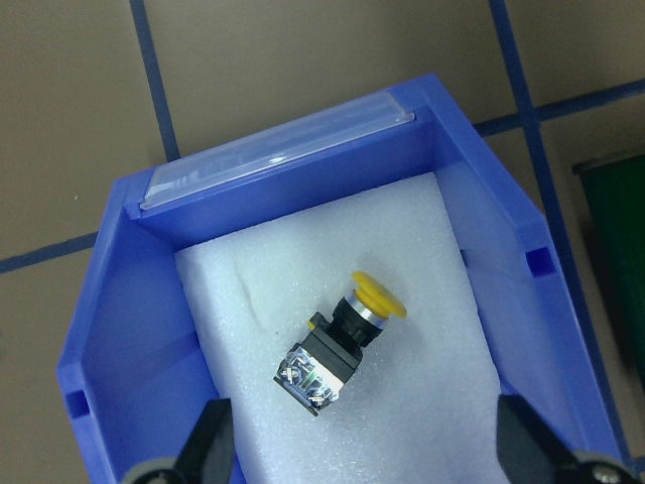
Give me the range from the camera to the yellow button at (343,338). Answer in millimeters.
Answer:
258
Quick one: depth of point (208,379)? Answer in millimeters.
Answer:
291
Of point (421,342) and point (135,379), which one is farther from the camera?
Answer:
point (421,342)
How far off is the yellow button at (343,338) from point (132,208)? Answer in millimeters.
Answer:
136
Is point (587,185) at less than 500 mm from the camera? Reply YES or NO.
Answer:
YES
